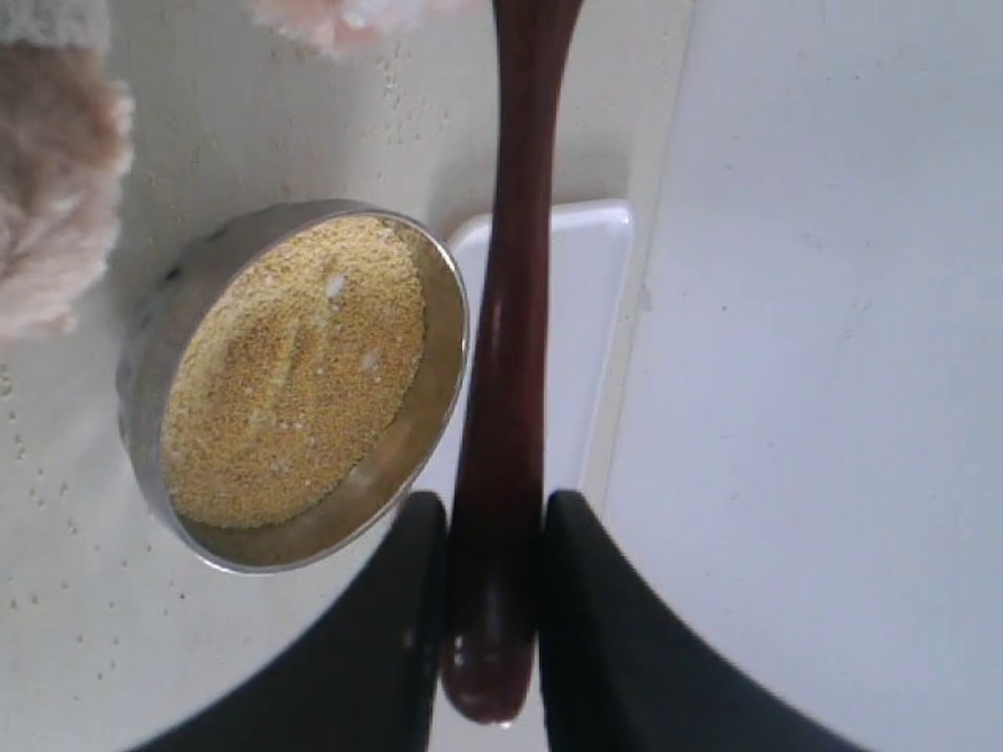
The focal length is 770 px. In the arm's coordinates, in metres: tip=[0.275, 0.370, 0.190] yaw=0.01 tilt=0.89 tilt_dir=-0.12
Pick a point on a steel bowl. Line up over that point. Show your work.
Steel bowl: pixel (162, 332)
Going straight down, the gripper lands: left of the picture
Offset right in the picture: about 0.027 m
Offset up in the picture: about -0.020 m
Picture right, in the arm's axes = (cos(yaw), sin(yaw)) = (cos(0.01), sin(0.01)) = (1.000, 0.010)
Picture up, in the arm's axes = (-sin(yaw), cos(yaw)) = (-0.010, 1.000)
Move = offset right * picture right + offset up * picture up = 0.027 * (1.000, 0.010) + (-0.020) * (-0.010, 1.000) = (0.027, -0.020) m
New position = tip + move = (0.275, 0.370) + (0.027, -0.020) = (0.302, 0.350) m
Distance to move = sqrt(0.027^2 + (-0.020)^2) = 0.034 m
Lined up before moving (within 0.02 m)? 0.034 >= 0.02, so no
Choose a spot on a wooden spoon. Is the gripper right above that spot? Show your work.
Wooden spoon: pixel (499, 481)
Going straight down, the gripper lands: left of the picture
Offset right in the picture: about -0.005 m (measured in the arm's xy plane; from this camera angle, the point appears right of the landing spot)
Offset up in the picture: about 0.017 m
Picture right, in the arm's axes = (cos(yaw), sin(yaw)) = (cos(0.01), sin(0.01)) = (1.000, 0.010)
Picture up, in the arm's axes = (-sin(yaw), cos(yaw)) = (-0.010, 1.000)
Move = offset right * picture right + offset up * picture up = -0.005 * (1.000, 0.010) + 0.017 * (-0.010, 1.000) = (-0.005, 0.017) m
New position = tip + move = (0.275, 0.370) + (-0.005, 0.017) = (0.270, 0.387) m
Distance to move = sqrt((-0.005)^2 + 0.017^2) = 0.018 m
Lined up (within 0.02 m)? 0.018 < 0.02, so yes
